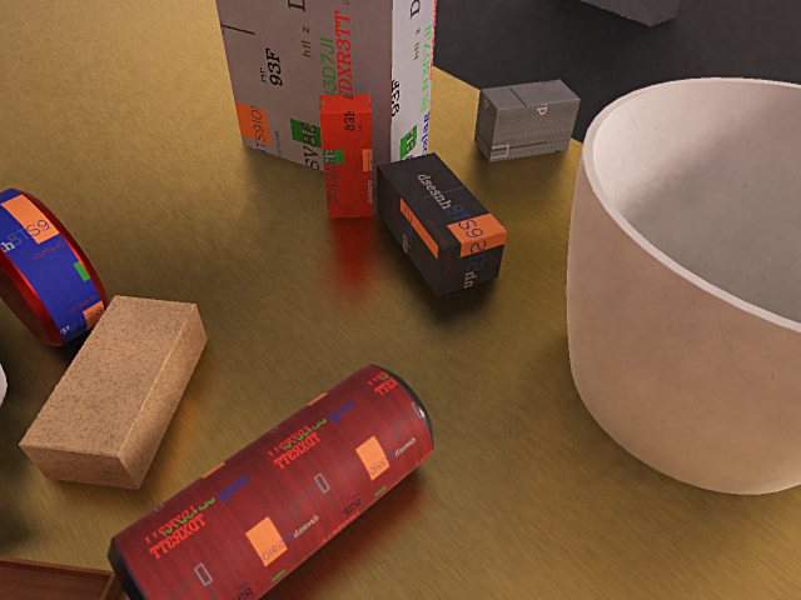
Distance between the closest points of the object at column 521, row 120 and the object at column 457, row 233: 69 mm
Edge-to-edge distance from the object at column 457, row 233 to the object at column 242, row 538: 93 mm
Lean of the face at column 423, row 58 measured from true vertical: 0°
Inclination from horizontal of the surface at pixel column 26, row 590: 0°
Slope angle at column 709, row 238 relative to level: 77°
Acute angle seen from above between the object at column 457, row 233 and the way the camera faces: 26°
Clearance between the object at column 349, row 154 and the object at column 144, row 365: 132 mm
